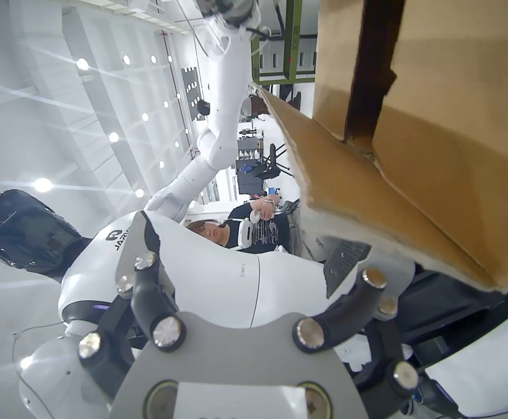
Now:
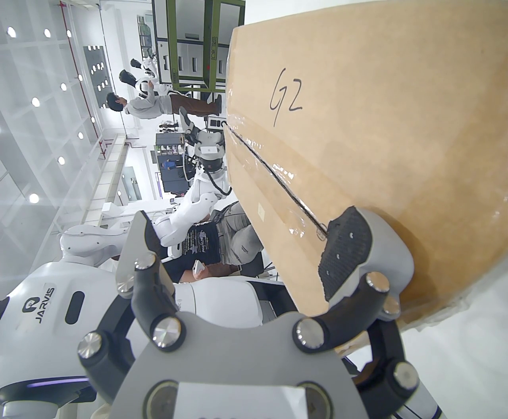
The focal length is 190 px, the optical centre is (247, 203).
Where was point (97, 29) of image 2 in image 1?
[191, 52]
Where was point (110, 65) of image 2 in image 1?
[202, 83]
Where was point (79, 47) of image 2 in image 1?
[177, 69]
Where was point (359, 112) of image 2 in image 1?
out of view
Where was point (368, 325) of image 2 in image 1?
on the gripper
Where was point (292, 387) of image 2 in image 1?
on the gripper
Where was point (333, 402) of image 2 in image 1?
on the gripper
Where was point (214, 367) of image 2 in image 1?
on the gripper
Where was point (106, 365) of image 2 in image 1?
on the gripper
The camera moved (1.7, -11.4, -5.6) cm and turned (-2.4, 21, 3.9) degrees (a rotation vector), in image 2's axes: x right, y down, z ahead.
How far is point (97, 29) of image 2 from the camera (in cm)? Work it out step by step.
Match in image 1: (191, 52)
Lens distortion: too large to triangulate
Estimated depth ≈ 439.1 cm
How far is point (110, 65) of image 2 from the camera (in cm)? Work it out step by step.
Match in image 1: (202, 83)
Lens distortion: too large to triangulate
Estimated depth ≈ 480.6 cm
